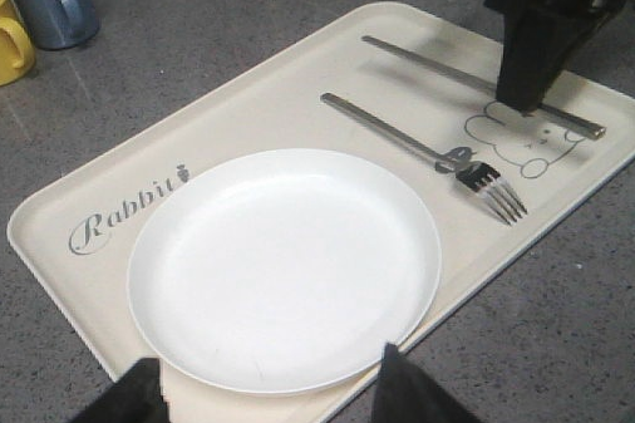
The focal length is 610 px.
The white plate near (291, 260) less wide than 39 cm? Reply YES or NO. YES
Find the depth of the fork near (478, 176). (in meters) 0.38 m
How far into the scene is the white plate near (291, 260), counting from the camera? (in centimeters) 38 cm
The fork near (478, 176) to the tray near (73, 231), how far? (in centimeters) 27 cm
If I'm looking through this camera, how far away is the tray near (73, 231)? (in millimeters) 424 mm
